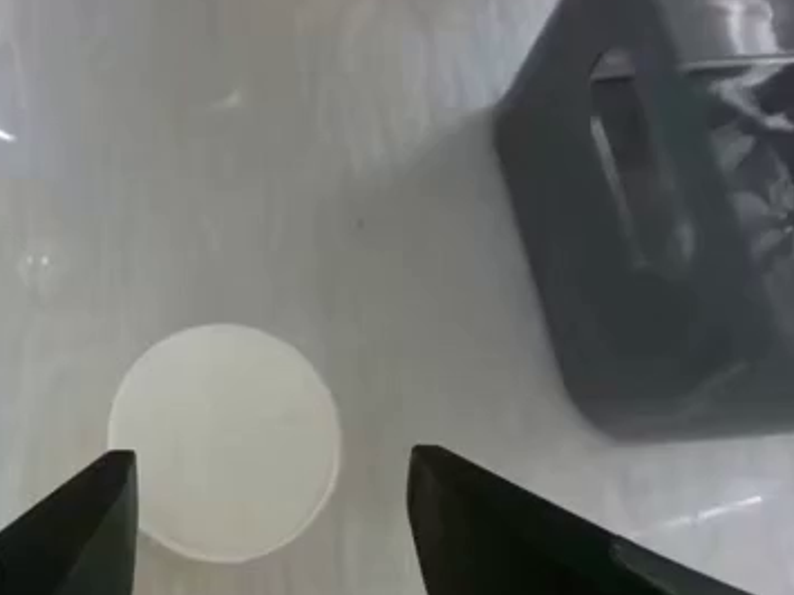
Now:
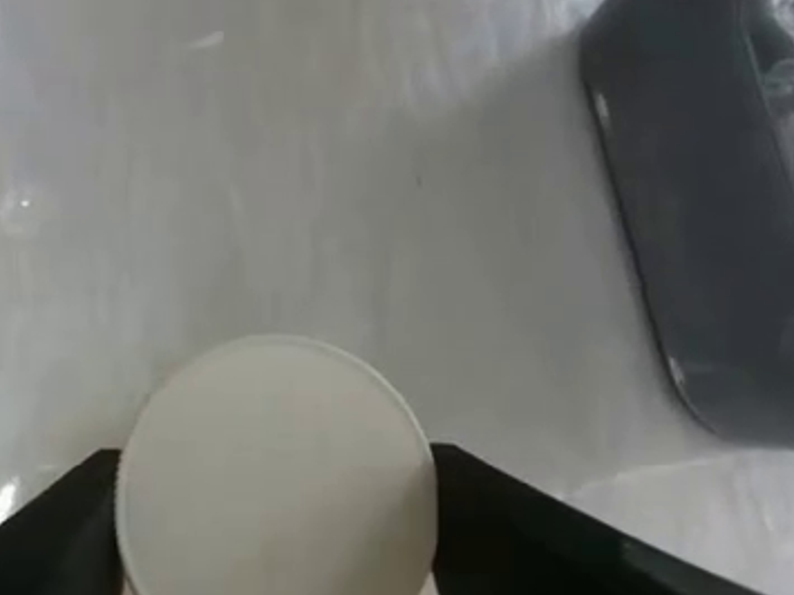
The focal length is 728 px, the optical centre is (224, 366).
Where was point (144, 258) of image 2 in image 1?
[136, 288]
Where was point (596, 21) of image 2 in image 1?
[503, 102]
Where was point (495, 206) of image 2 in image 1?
[426, 247]
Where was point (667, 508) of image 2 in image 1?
[569, 496]
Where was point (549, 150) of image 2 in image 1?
[471, 202]
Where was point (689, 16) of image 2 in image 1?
[565, 101]
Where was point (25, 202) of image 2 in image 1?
[40, 242]
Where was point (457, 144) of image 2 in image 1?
[395, 196]
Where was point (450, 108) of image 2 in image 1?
[389, 167]
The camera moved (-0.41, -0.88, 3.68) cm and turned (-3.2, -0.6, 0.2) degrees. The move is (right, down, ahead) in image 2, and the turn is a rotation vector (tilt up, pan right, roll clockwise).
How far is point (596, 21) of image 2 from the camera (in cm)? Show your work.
Match in image 1: (503, 102)
Lens distortion: small
Corrected for the turn = (503, 102) rotated by (3.2, 0.6, -0.2) degrees = (517, 53)
Parallax in x = 517 - 596 = -79 px
Pixels from centre = 517 - 224 = 293 px
Depth = (focal length × move right - pixels from centre × move ahead) / parallax = (728 × (-0.41) - 293 × 3.68) / (-79) = (-298.48 - 1078.24) / (-79) = -1376.72 / (-79) = 17.4 cm
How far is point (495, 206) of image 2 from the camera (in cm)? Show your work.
Match in image 1: (426, 247)
Lens distortion: small
Corrected for the turn = (426, 247) rotated by (3.2, 0.6, -0.2) degrees = (436, 204)
Parallax in x = 436 - 495 = -59 px
Pixels from centre = 436 - 224 = 212 px
Depth = (focal length × move right - pixels from centre × move ahead) / parallax = (728 × (-0.41) - 212 × 3.68) / (-59) = (-298.48 - 780.16) / (-59) = -1078.64 / (-59) = 18.3 cm
